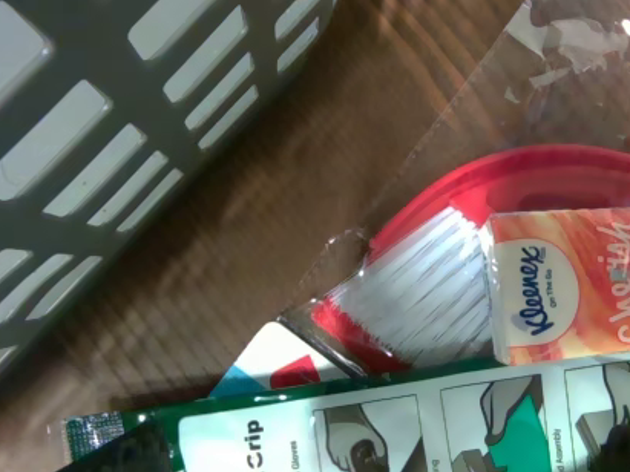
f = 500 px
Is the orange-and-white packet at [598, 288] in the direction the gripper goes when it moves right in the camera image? yes
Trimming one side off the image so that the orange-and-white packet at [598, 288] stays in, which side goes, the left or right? left
